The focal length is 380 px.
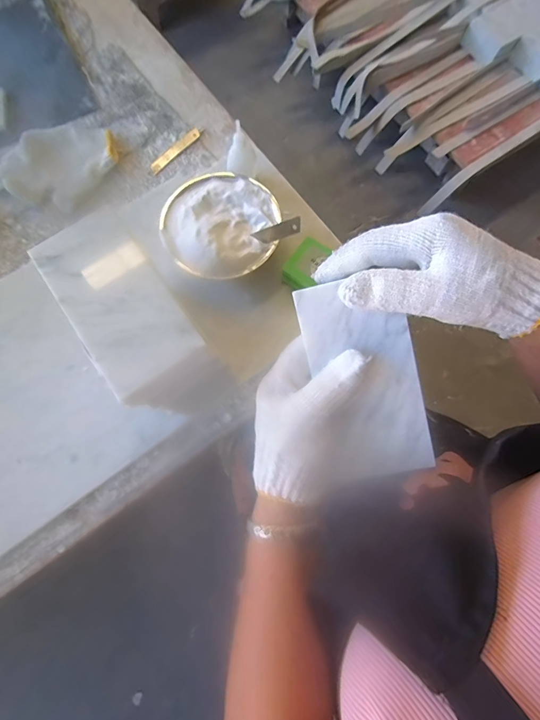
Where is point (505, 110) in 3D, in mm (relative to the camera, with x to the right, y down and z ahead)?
(928, -980, 1484)

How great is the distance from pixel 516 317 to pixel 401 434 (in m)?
0.11

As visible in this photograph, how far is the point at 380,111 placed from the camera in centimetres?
141.8

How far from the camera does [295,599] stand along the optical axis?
0.27 metres

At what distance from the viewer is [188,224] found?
1.530ft

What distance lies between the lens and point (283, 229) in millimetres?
463

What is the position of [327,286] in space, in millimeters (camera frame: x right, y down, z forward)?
(42, -54, 276)

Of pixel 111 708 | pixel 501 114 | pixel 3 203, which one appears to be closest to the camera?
pixel 3 203

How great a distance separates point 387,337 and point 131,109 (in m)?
0.56

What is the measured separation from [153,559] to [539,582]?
1.07 meters

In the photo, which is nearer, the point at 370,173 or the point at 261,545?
the point at 261,545

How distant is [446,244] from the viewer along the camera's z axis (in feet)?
0.76

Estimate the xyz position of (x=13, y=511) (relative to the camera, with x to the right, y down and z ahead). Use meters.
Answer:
(-0.291, 0.172, 0.427)

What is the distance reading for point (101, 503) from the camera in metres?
0.44

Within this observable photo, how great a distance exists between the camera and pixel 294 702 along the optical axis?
25.6 centimetres

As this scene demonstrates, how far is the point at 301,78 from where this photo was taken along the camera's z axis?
1516 millimetres

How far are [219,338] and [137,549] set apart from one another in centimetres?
82.3

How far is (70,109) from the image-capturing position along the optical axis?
57.3 centimetres

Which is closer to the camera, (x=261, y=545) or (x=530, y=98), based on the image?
(x=261, y=545)

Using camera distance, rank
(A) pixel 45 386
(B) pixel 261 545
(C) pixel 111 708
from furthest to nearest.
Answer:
(C) pixel 111 708 → (A) pixel 45 386 → (B) pixel 261 545

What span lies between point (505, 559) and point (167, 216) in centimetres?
47.0

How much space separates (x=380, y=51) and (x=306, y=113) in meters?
0.38

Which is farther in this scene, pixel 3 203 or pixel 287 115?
pixel 287 115
